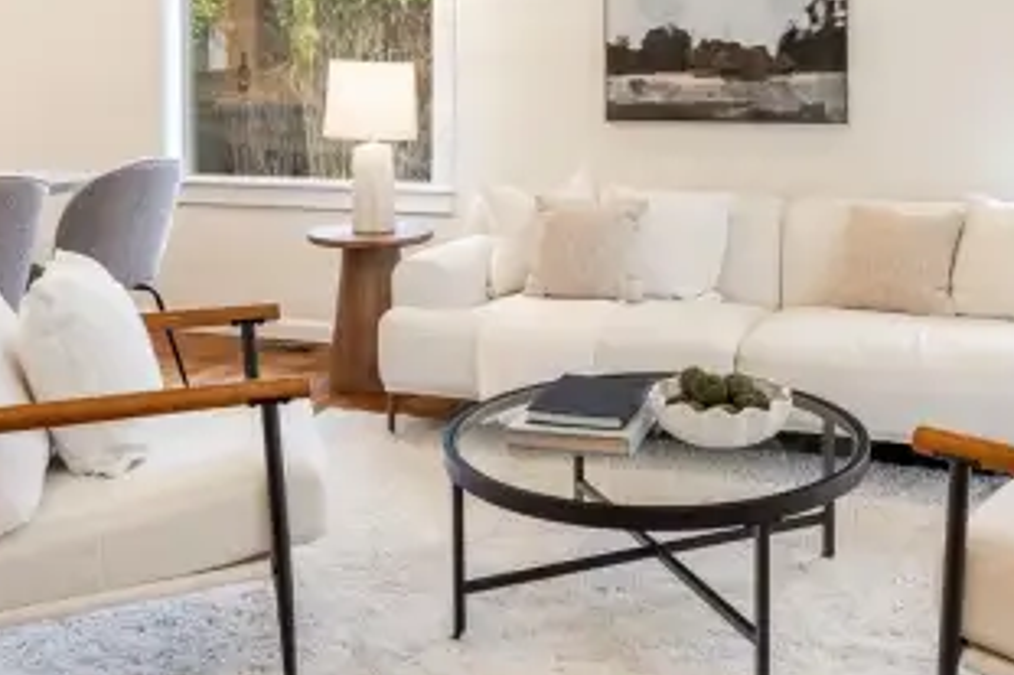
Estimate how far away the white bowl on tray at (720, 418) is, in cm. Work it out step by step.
Endpoints: (648, 406), (787, 421)
Real size: about 30.0 cm
Size in the image = sqrt((787 - 648)^2 + (421 - 406)^2) = 140 px
Focal length: about 1300 px
Depth = focal length * real size / size in the image = 1300 * 30.0 / 140 = 278.6 cm
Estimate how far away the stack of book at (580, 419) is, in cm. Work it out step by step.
Endpoints: (506, 422), (653, 422)
Real size: about 31.4 cm
Size in the image = 653 - 506 = 147 px
Depth = focal length * real size / size in the image = 1300 * 31.4 / 147 = 277.7 cm
